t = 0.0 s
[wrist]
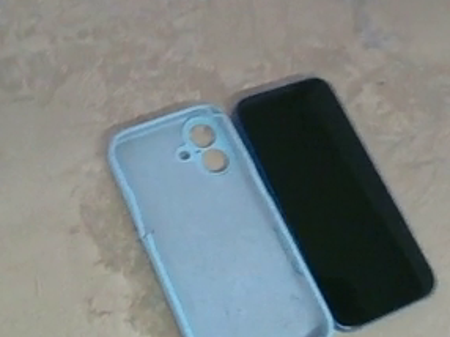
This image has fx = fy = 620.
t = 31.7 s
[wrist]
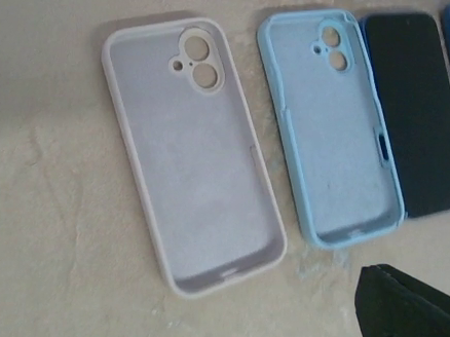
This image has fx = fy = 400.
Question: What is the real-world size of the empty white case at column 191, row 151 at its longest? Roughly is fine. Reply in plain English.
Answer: Judging from the image, the empty white case at column 191, row 151 is about 16 centimeters long.

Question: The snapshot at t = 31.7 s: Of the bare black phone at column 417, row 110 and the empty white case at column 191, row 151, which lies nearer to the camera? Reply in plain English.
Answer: Between the bare black phone at column 417, row 110 and the empty white case at column 191, row 151, the one that comes first in depth is the empty white case.

